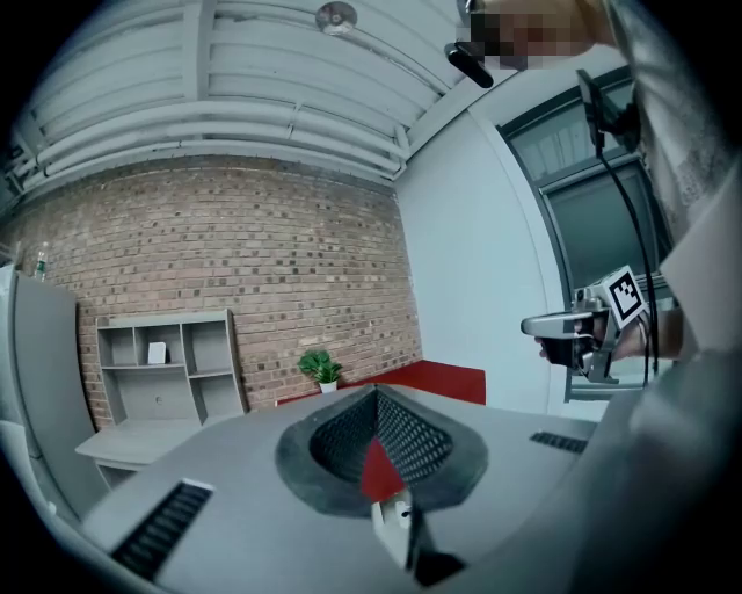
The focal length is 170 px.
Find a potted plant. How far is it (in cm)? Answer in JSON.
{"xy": [315, 363], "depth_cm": 99.6}
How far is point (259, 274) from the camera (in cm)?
99.6
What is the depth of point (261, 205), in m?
1.043
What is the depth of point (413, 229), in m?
1.617
